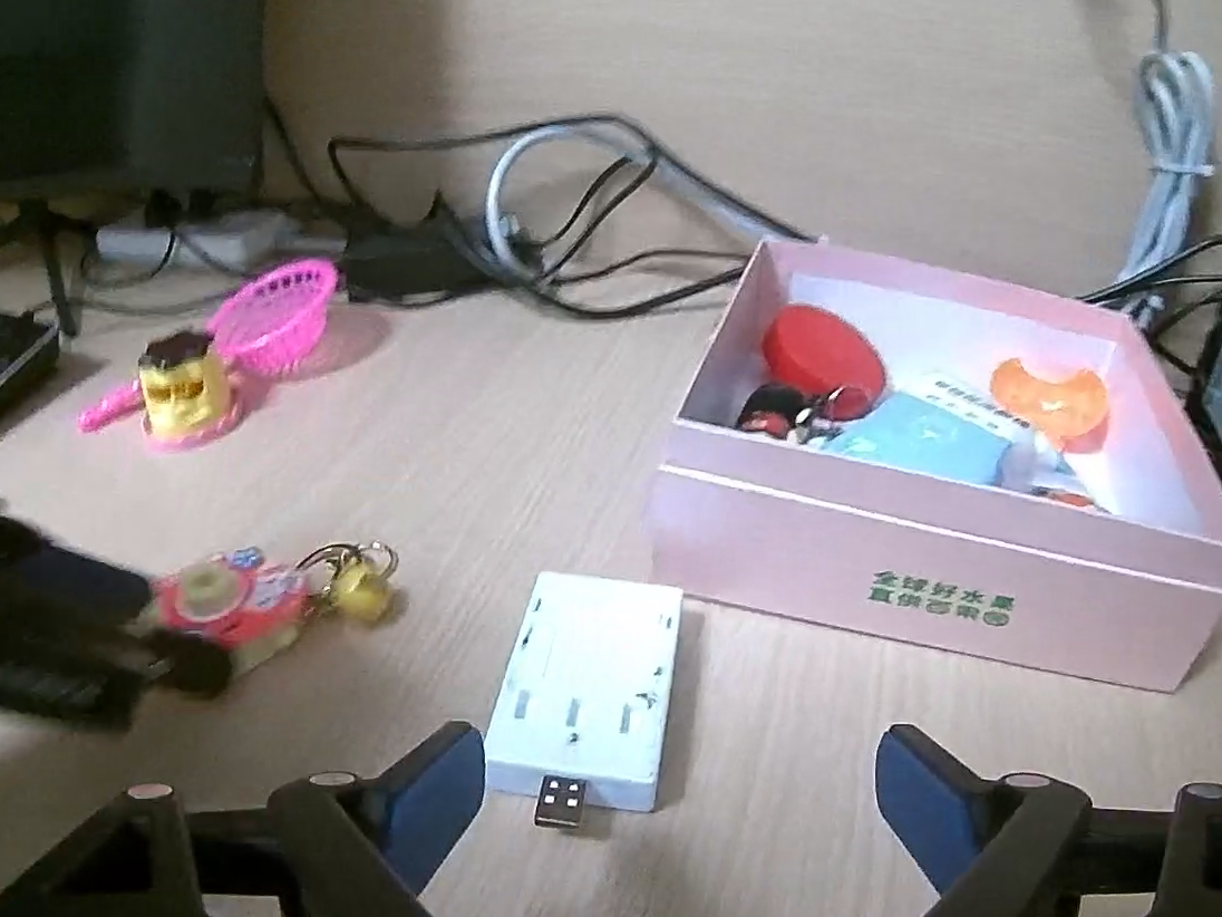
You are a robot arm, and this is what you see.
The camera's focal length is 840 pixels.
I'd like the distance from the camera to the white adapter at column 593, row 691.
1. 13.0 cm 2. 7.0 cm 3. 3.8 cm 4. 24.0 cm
4

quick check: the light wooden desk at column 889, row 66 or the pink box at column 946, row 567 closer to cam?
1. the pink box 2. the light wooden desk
1

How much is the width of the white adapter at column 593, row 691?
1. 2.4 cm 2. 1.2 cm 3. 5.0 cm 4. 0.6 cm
3

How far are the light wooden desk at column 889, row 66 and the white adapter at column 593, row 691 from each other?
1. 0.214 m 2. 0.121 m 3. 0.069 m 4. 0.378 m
4

